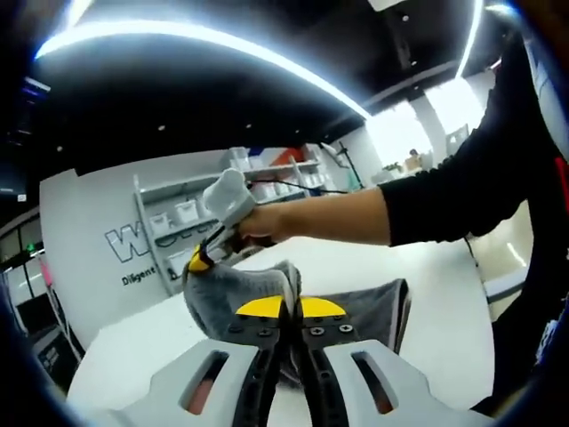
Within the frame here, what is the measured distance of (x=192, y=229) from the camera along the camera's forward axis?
2620mm

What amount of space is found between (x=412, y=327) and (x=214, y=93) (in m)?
2.854

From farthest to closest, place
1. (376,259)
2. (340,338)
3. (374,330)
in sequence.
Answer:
(376,259), (374,330), (340,338)

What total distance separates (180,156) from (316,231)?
130.85 inches

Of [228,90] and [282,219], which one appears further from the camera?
[228,90]

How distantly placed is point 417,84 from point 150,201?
21.931 feet

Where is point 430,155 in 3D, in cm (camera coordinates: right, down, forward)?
(283.2, -113.5, 281.8)

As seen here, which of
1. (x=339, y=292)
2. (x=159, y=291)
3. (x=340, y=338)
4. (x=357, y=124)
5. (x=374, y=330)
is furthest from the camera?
(x=357, y=124)

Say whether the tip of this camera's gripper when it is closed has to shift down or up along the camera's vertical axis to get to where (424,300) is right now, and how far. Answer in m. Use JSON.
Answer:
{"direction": "down", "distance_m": 0.073}

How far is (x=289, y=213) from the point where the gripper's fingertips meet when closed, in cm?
17.9

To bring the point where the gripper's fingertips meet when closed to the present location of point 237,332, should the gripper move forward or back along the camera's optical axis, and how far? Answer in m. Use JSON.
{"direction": "back", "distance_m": 0.055}

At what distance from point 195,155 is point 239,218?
3.360 meters

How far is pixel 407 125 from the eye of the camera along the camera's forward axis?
4.100m

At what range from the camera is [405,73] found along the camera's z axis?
9.871 ft

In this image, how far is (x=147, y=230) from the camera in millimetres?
1618

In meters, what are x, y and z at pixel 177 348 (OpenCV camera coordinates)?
(-0.246, 0.302, 0.284)

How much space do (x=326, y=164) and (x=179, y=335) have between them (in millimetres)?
5422

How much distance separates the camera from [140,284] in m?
1.784

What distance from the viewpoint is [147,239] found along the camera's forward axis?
2064mm

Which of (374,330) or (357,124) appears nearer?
(374,330)

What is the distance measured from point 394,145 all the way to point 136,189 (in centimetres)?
578.8

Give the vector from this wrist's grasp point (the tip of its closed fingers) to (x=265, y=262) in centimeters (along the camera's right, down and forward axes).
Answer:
(-10.5, 19.0, 75.7)

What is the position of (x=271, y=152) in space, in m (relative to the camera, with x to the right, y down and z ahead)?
(-0.402, -1.498, 4.547)

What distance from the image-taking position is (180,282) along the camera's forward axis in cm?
176.9

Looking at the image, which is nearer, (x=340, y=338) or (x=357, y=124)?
(x=340, y=338)

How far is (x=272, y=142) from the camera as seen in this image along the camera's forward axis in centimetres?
434.6

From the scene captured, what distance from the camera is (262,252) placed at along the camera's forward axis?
122.9 centimetres
